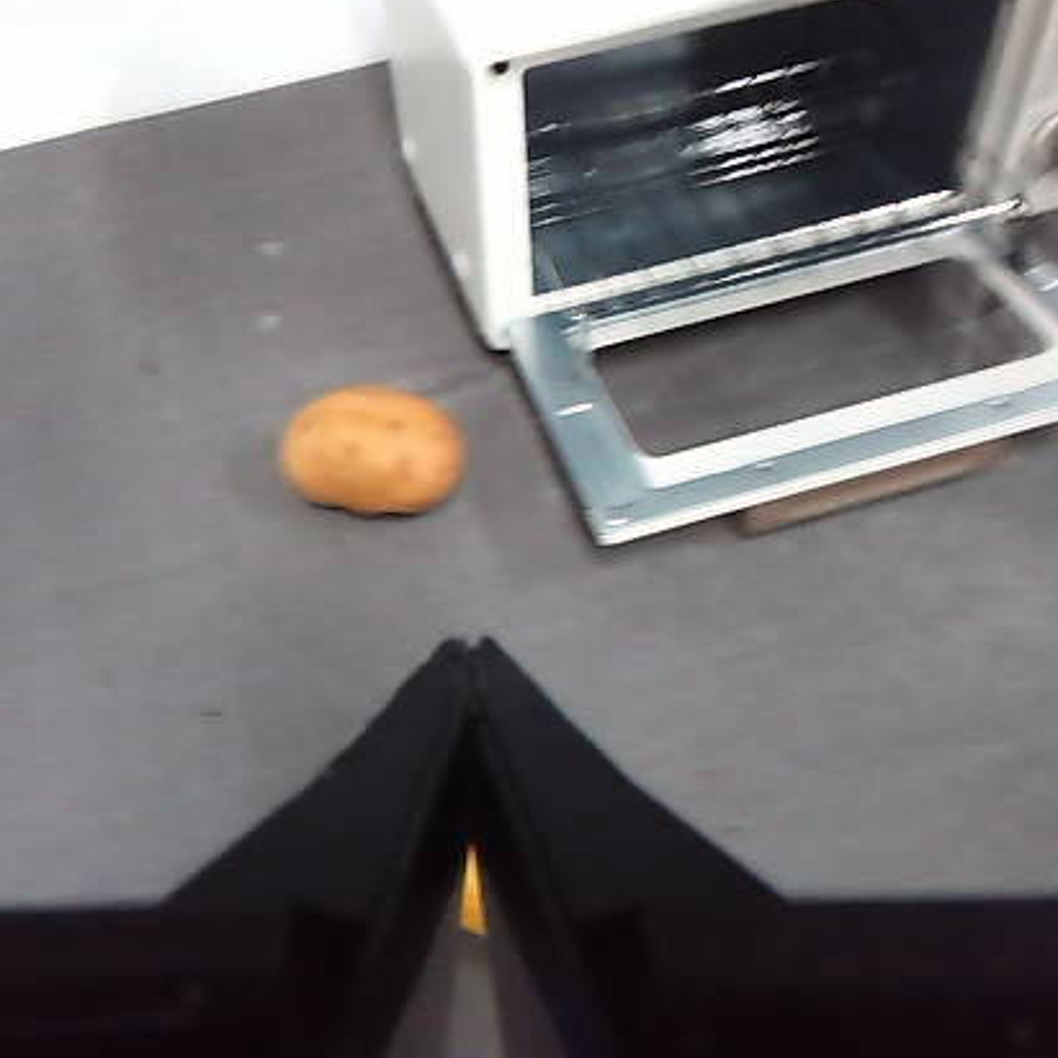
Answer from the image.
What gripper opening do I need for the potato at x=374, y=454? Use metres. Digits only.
0.063
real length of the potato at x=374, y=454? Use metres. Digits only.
0.096
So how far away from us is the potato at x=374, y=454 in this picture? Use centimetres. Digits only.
56.8
